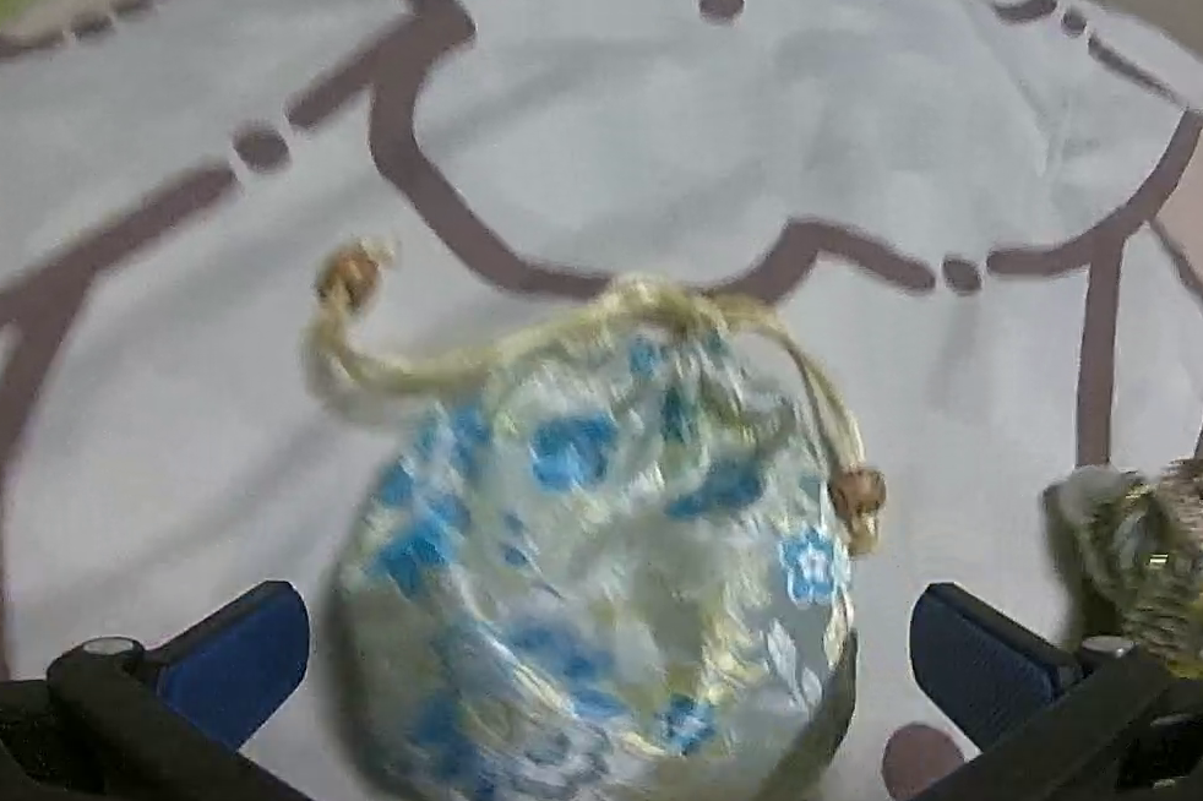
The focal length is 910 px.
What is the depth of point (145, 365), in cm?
15.6
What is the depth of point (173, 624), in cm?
13.2
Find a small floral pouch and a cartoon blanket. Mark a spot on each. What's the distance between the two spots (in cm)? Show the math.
Small floral pouch: pixel (594, 582), depth ≈ 13.5 cm
Cartoon blanket: pixel (539, 23), depth ≈ 24.9 cm
Offset in the image plane ≈ 13.4 cm
Depth offset = 24.9 - 13.5 = 11.4 cm
Total distance = √(offset in the image plane² + depth offset²) = √(13.4² + 11.4²) = 17.6 cm
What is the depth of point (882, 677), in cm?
16.6
